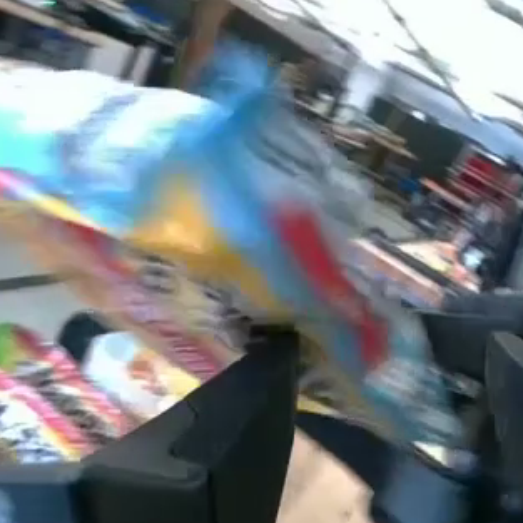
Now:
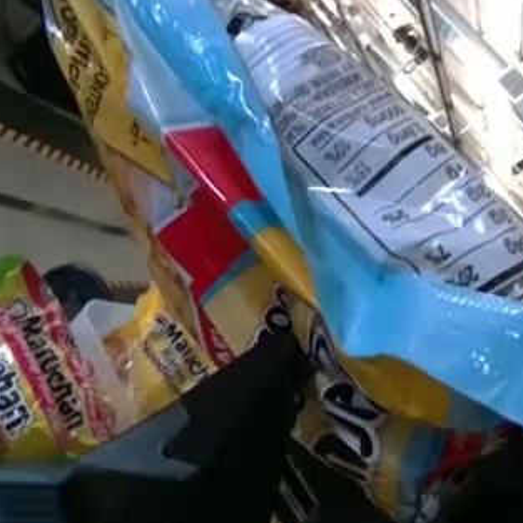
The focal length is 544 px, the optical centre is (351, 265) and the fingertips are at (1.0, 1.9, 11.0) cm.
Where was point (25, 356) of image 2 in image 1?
[42, 407]
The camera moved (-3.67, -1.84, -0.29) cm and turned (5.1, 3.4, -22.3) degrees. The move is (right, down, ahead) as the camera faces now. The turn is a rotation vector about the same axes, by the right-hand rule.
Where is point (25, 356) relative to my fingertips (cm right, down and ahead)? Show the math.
In image 1: (42, 407)
Lens distortion: small
Without the rotation = (42, 407) rotated by (-5.1, -3.4, 22.3) degrees = (-50, 322)
Parallax in x = -50 - 25 = -75 px
Pixels from centre = -50 - 351 = -401 px
Depth = (focal length × move right - pixels from centre × move ahead) / parallax = (544 × (-3.67) - (-401) × (-0.29)) / (-75) = (-1996.48 - 116.29) / (-75) = -2112.77 / (-75) = 28.2 cm
Right of the camera ≈ -17.0 cm
Down from the camera ≈ 4.8 cm
From the fingertips = (right, down, depth) - fingertips = (-17.0, 4.8, 28.2) - (1.0, 1.9, 11.0) = (-18.0, 2.9, 17.2) cm
Would closing now pinch that exact spot? no
